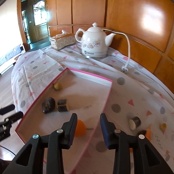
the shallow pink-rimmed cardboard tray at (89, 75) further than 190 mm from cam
Yep
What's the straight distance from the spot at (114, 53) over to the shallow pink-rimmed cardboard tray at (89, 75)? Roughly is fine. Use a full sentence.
In the real scene, the spot at (114, 53) and the shallow pink-rimmed cardboard tray at (89, 75) are separated by 257 mm, point to point.
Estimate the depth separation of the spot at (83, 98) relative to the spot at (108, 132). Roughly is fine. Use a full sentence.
The extra depth of the spot at (83, 98) over the spot at (108, 132) is 181 mm.
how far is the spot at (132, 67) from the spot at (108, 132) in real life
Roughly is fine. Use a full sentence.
The segment joining the spot at (108, 132) and the spot at (132, 67) has a length of 416 mm.
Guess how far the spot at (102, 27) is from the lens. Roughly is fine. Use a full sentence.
The spot at (102, 27) has a depth from the camera of 429 mm.
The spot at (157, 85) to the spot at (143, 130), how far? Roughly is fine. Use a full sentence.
Measured in 3D, the distance from the spot at (157, 85) to the spot at (143, 130) is 241 mm.
